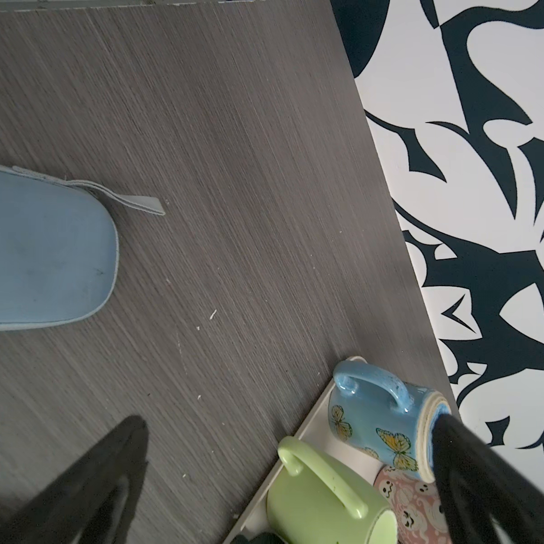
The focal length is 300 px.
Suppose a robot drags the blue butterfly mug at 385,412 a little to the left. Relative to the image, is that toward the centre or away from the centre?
toward the centre
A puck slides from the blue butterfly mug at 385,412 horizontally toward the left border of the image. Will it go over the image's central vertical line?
yes
